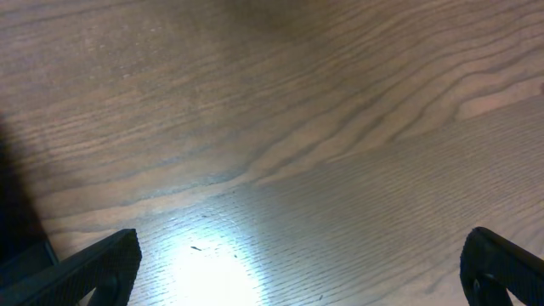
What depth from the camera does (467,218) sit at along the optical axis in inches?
11.89

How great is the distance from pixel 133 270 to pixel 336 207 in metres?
0.226

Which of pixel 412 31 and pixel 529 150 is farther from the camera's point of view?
pixel 529 150

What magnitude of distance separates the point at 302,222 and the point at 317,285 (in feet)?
0.237

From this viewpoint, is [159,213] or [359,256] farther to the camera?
[359,256]

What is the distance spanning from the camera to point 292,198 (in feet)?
0.910

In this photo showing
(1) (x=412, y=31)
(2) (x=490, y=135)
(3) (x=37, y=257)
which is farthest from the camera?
(2) (x=490, y=135)

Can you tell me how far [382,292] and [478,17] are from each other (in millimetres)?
305

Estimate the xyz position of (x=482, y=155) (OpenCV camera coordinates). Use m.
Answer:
(0.230, 0.004, 0.295)

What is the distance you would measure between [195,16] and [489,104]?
311mm

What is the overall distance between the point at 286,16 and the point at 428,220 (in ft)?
0.846

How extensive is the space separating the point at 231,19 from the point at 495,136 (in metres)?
0.301

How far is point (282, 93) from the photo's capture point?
264 mm

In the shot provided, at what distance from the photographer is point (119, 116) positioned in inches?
9.87

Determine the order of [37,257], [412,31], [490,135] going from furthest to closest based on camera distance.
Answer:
[490,135]
[412,31]
[37,257]

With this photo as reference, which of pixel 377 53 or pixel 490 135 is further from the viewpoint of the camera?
pixel 490 135

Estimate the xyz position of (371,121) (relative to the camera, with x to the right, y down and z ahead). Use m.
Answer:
(0.103, -0.030, 0.277)

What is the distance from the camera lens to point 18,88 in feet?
0.784

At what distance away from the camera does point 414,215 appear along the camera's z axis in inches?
11.58

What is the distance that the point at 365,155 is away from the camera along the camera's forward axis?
0.281 meters

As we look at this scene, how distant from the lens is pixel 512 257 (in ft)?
0.217

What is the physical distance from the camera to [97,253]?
7.1 cm

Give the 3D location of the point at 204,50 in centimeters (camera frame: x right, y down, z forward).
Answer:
(-6.0, -9.3, 25.2)
